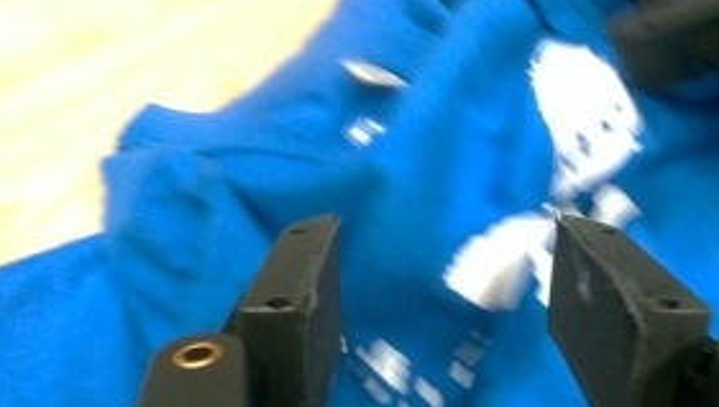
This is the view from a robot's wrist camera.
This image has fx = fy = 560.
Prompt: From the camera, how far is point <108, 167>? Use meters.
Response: The camera is 0.174 m from point <108, 167>.

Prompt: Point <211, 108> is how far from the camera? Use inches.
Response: It's about 7.8 in away.

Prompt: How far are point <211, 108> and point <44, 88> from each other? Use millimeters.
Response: About 63 mm.

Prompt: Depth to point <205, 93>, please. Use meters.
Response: Roughly 0.203 m from the viewpoint.

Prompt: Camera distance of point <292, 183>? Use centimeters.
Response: Estimated at 13.1 cm.

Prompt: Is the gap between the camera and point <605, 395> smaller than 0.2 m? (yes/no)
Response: Yes.

